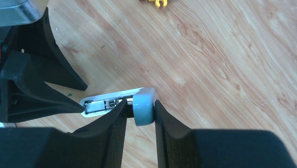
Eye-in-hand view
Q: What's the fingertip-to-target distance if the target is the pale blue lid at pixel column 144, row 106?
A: 2.2 cm
